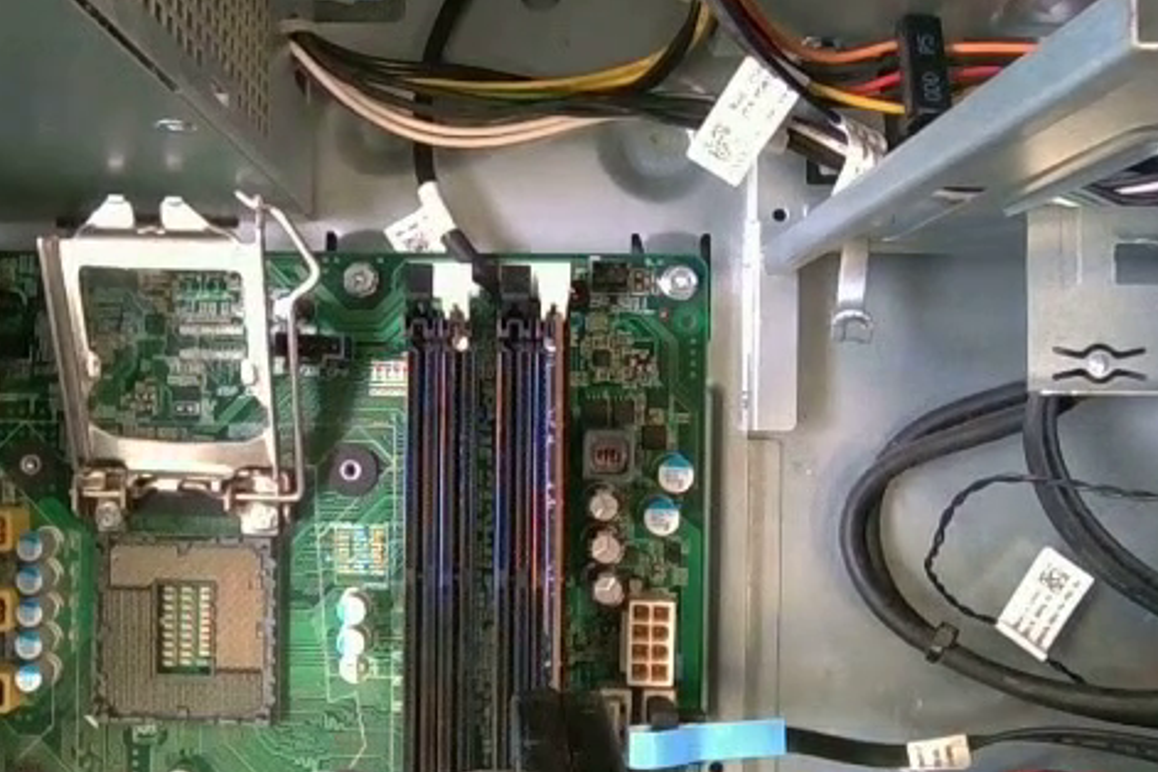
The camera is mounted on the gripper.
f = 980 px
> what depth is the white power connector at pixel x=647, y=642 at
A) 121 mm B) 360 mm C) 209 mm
C)
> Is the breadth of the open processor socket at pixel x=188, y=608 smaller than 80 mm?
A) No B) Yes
B)
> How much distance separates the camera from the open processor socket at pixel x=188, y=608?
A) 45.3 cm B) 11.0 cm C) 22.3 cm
C)
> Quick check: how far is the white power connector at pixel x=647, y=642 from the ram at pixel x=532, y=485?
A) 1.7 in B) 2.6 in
A)
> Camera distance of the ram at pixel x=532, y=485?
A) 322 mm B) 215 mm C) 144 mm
B)
